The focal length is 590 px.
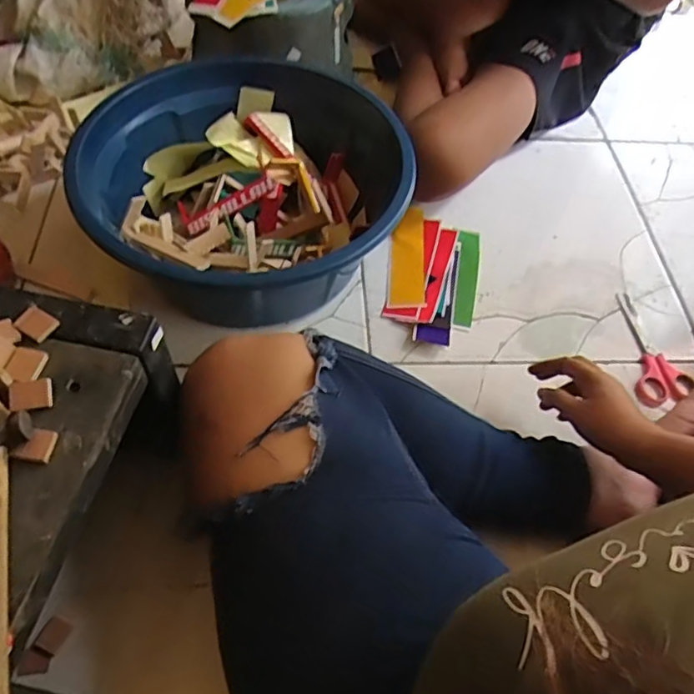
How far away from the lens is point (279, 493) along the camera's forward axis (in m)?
0.416

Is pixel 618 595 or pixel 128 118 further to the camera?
pixel 128 118

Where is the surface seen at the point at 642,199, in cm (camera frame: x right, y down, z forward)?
(43.3, -21.5, 86.4)

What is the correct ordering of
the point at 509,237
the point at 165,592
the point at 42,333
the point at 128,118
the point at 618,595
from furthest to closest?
the point at 509,237
the point at 128,118
the point at 165,592
the point at 42,333
the point at 618,595

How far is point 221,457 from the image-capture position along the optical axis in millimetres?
435

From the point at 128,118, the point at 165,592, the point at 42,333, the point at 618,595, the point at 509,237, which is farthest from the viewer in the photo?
the point at 509,237

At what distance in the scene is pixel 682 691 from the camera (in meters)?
0.142

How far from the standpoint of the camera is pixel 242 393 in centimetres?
46.0

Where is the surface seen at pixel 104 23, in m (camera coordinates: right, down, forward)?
(-0.358, -0.477, 0.872)

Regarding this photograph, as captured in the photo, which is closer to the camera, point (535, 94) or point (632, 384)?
point (632, 384)

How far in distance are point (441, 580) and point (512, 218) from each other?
524 mm

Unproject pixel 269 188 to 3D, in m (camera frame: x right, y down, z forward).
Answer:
(-0.088, -0.181, 0.674)

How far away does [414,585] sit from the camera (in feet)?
1.311

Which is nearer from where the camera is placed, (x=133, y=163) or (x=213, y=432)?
(x=213, y=432)

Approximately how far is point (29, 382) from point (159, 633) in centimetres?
25.1

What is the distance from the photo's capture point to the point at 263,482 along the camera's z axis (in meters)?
0.418

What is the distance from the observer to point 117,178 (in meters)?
0.670

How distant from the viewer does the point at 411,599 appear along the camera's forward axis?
393mm

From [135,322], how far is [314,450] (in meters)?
0.157

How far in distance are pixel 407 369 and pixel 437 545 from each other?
0.896 ft

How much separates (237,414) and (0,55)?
2.281 feet

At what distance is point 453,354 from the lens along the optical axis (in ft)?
2.191

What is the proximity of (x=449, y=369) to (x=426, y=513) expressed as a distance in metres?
0.251
